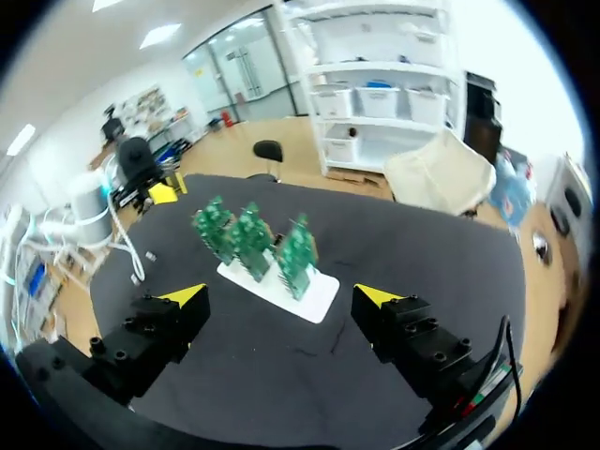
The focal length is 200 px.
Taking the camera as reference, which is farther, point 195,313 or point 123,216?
point 123,216

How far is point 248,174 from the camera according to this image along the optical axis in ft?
6.932

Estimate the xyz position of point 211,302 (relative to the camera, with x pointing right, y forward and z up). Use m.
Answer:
(-0.142, 0.328, -0.156)

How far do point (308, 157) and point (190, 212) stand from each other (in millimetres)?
1712

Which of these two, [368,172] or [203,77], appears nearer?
[368,172]

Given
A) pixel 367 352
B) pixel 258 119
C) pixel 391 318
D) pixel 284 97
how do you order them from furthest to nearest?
pixel 258 119
pixel 284 97
pixel 367 352
pixel 391 318

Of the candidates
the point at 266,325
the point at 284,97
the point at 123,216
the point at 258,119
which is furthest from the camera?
the point at 258,119

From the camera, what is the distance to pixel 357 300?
0.102 m

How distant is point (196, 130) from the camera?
3.743 meters

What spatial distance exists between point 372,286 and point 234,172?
7.188 ft

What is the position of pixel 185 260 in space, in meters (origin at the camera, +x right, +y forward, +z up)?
(-0.245, 0.423, -0.099)

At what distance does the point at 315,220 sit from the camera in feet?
1.348

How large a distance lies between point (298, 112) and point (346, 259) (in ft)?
11.513

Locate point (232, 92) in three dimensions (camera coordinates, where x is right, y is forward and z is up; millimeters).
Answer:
(-1164, 3425, 2652)

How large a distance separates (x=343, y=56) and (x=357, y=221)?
1748 mm

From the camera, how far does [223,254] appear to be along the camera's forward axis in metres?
0.325

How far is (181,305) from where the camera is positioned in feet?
0.237

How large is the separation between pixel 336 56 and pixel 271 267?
1.895 m

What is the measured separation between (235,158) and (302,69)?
163.1 centimetres

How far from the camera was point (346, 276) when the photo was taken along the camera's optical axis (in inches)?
11.99

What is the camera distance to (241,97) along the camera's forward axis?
3.444 m

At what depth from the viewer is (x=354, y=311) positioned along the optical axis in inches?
4.07
